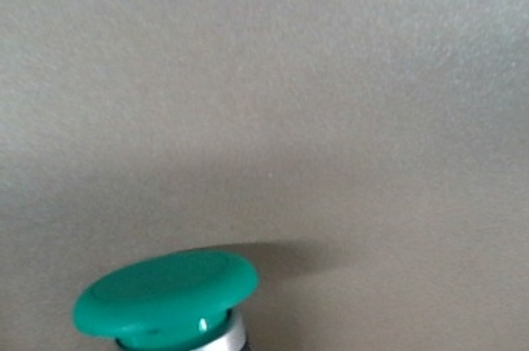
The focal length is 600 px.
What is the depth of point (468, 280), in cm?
14.2
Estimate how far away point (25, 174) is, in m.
0.14
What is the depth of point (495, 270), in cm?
14.1
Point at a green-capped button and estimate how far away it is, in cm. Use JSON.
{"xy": [162, 307], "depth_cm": 11.8}
